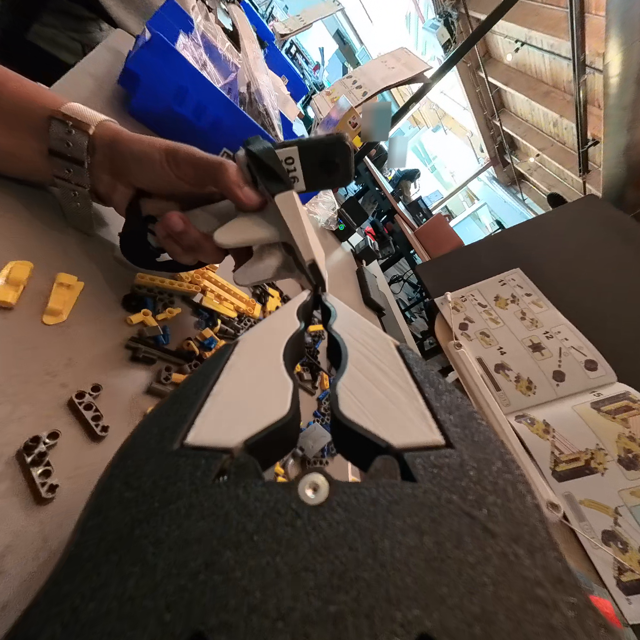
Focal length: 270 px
[request] Is the point at [286, 268] more remote from the camera than the point at [303, 155]?
A. Yes B. No
[reply] B.
[request] Find the distance between the point at [372, 352] and the camera.
A. 62.8 cm B. 33.2 cm C. 17.5 cm D. 9.3 cm
[reply] D.
[request] How far from the camera would you say the point at [550, 150] is?
A. 835.7 cm B. 493.6 cm
[reply] B.
[request] quick q: the point at [390, 472] under 11 cm from the cam?
A. No B. Yes
[reply] B.
[request] What's the as-the-crow-flies distance from the point at [372, 352] to the point at [181, 221]?
A. 8.0 cm B. 3.7 cm C. 17.5 cm
[reply] C.
[request] depth of the point at [45, 475]
A. 22.6 cm B. 13.5 cm C. 8.0 cm
[reply] B.
